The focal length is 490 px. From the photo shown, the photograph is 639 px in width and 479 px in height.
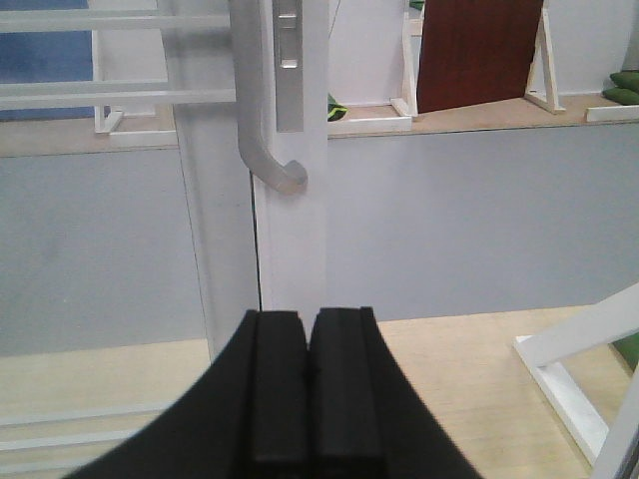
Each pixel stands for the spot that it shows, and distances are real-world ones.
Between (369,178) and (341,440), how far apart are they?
87.68 inches

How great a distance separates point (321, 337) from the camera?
0.097 m

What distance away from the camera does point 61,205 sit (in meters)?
0.517

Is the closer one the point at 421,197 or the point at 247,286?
the point at 247,286

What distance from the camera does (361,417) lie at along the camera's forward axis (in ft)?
0.254

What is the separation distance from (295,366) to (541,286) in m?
1.653

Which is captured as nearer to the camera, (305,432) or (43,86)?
(305,432)

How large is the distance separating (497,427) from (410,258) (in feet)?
2.334

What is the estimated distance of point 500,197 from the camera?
2.103 meters

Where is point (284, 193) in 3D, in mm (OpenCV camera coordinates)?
(-26, -24, 456)

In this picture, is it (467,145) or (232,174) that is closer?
(232,174)

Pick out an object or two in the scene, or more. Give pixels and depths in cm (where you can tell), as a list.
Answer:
- brown panel [478, 51]
- stile [290, 229]: 52.6 cm

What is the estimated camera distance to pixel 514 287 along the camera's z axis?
1562 mm

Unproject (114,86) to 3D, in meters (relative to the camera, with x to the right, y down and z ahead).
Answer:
(-0.183, -0.123, 0.457)

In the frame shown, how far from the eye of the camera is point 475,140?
267.3 cm

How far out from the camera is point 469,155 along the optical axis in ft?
8.193

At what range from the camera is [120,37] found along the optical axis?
43.2 cm

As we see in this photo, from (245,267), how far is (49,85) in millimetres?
261
